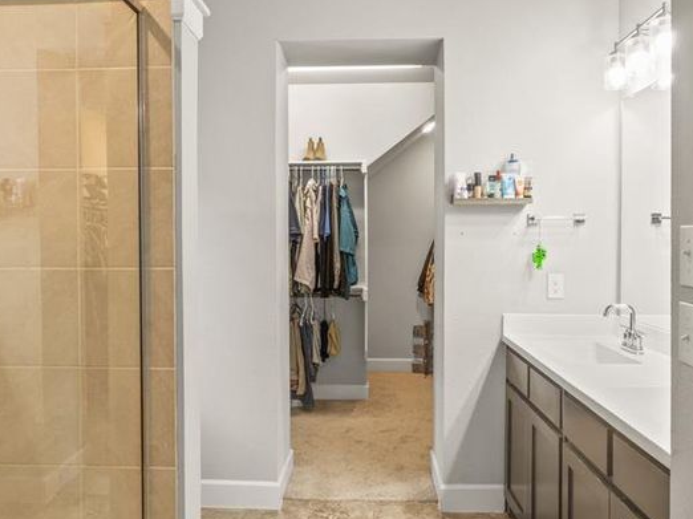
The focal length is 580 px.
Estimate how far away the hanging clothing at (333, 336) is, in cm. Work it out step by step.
Edges: (333, 319), (334, 356)
True size ~ 30.4 cm
Apparent size = sqrt((334 - 333)**2 + (356 - 319)**2) = 37 px
Distance from the camera = focal length * true size / apparent size = 580 * 30.4 / 37 = 476.5 cm
